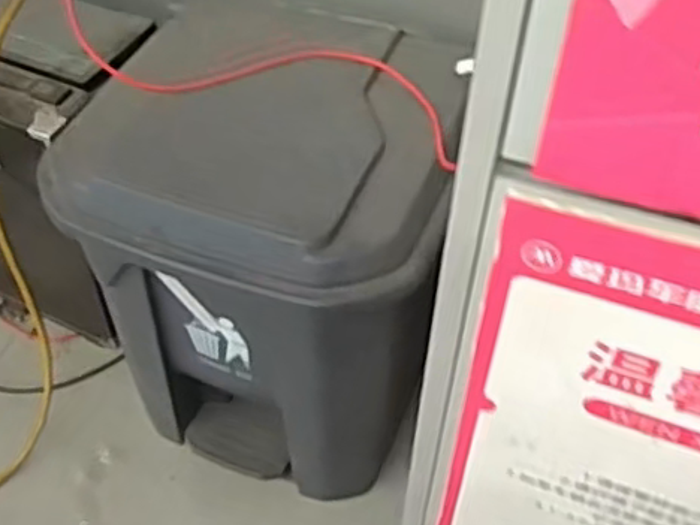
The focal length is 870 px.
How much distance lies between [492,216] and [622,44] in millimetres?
134

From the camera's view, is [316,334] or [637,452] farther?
[316,334]

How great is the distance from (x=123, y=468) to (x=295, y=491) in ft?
0.71

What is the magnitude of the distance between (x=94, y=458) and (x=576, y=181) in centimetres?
81.7

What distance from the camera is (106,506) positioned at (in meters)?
1.03

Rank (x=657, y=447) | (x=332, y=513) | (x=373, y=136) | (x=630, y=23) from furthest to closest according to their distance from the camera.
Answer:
(x=332, y=513) > (x=373, y=136) > (x=657, y=447) > (x=630, y=23)

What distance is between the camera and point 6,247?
3.076 ft

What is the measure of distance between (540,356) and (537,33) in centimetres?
22.1

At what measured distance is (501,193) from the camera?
47.2cm

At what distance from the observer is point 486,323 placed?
1.782 ft

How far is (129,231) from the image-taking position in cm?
70.6

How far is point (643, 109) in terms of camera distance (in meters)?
0.40

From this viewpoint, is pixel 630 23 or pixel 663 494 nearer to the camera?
pixel 630 23

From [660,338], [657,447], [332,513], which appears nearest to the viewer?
[660,338]

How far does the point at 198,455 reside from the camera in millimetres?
1057

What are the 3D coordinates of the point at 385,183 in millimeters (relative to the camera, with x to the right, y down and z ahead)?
(27, -67, 740)

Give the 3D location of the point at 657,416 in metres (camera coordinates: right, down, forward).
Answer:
(0.182, 0.092, 0.547)

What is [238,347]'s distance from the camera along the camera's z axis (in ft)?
2.82

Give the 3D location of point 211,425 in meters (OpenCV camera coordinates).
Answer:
(-0.174, 0.201, 1.072)

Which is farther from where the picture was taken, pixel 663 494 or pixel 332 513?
pixel 332 513

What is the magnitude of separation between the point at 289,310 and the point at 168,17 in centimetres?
38.4

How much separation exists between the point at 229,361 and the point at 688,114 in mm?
583

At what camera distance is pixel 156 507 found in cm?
102.5
